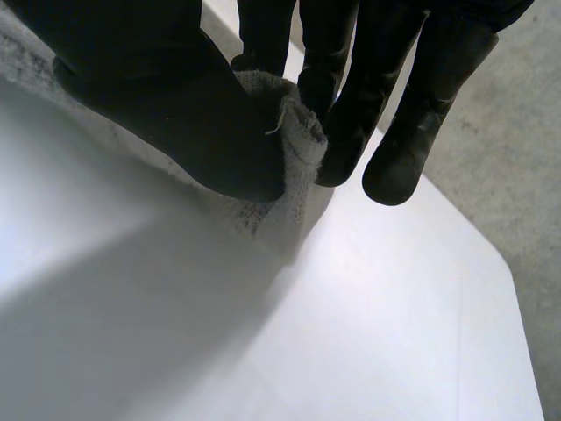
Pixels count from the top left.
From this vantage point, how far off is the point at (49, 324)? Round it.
14 cm
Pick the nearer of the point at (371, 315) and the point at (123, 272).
the point at (123, 272)
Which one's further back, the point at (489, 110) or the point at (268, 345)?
the point at (489, 110)
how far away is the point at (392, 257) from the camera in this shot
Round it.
35 cm
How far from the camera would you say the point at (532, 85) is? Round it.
52 cm
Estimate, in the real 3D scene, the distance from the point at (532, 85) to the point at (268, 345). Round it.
57 cm
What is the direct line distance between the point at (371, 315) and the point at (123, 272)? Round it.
19 cm
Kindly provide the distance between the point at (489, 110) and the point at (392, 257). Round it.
37 cm
